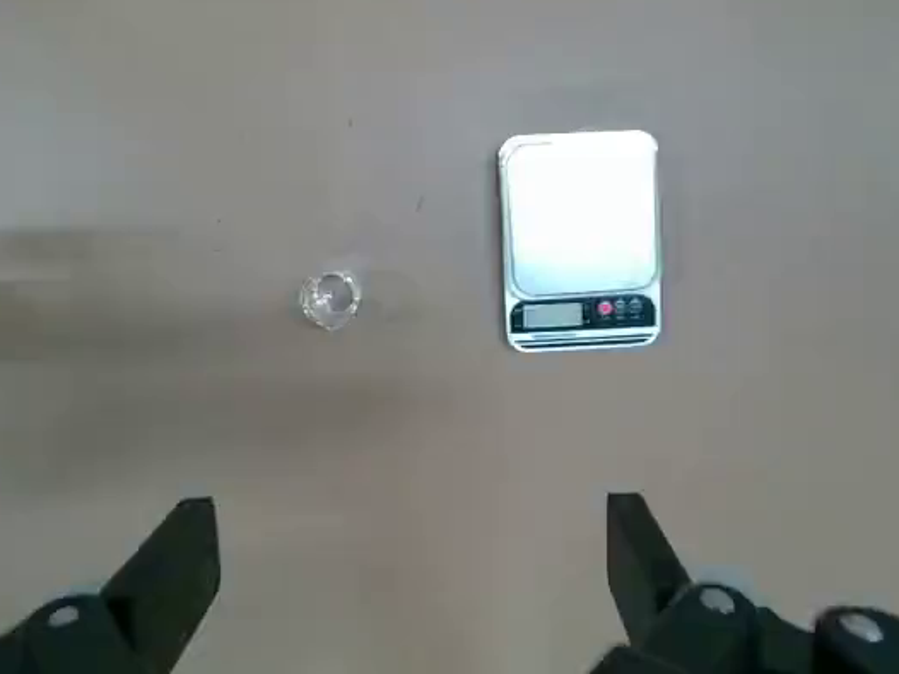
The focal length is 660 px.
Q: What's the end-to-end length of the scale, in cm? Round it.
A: 20cm
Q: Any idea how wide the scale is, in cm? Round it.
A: 14cm
